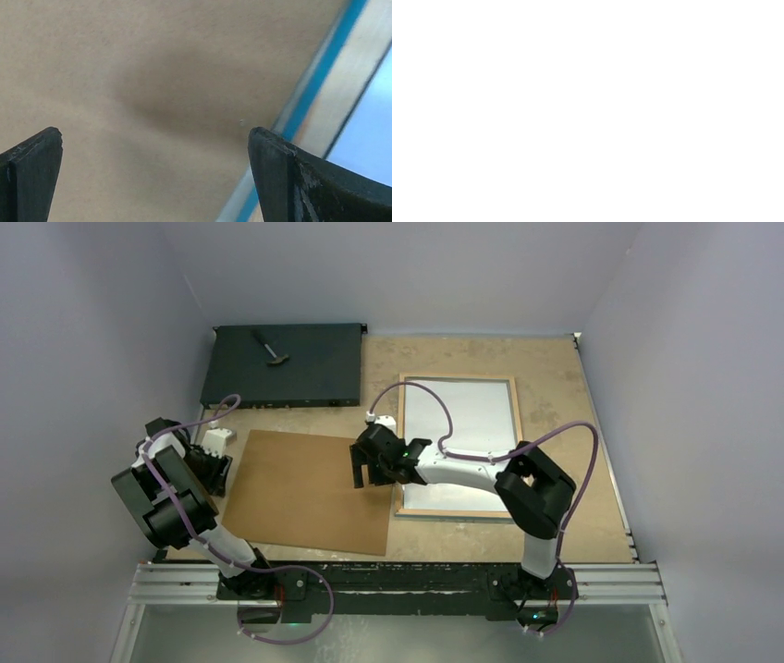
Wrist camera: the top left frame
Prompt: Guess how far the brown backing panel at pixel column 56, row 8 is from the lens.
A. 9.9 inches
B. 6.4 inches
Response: B

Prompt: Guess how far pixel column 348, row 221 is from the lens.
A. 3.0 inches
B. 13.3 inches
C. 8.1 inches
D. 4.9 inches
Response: A

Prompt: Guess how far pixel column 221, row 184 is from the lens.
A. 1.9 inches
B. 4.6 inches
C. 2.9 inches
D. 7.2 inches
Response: D

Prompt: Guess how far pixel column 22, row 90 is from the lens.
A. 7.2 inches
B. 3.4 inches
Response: A

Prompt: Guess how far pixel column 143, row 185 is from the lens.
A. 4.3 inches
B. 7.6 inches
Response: B

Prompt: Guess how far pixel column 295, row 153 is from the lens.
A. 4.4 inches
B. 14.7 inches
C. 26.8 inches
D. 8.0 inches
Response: A

